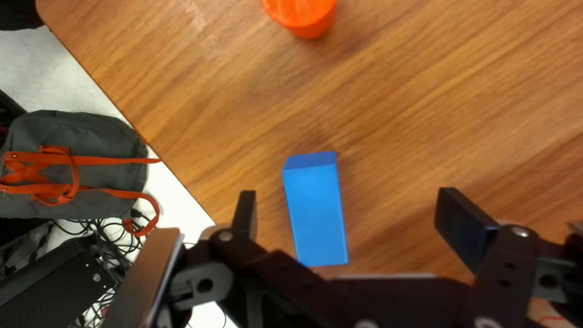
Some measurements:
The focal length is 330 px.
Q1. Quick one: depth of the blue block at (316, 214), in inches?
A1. 7.0 in

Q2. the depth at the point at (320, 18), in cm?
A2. 12.5 cm

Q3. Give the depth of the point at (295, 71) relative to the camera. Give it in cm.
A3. 19.3 cm

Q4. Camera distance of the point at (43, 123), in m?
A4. 0.861 m

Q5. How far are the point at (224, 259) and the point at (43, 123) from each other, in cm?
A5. 98.5 cm

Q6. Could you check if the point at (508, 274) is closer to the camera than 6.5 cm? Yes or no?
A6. No

